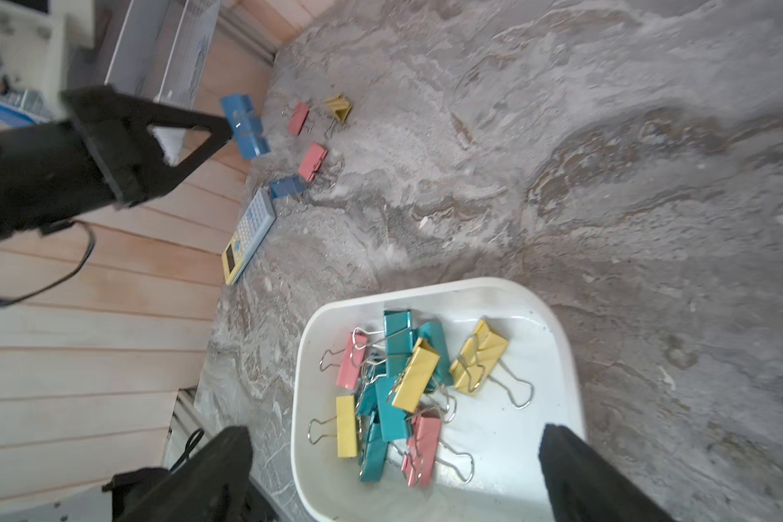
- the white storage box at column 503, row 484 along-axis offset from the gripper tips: 0.079 metres
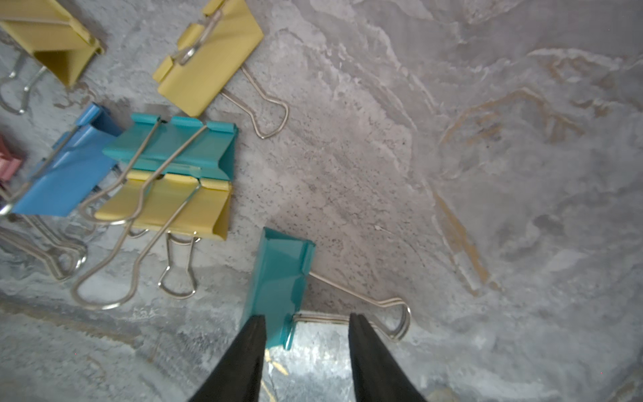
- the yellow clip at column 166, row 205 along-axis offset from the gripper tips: 0.025 metres
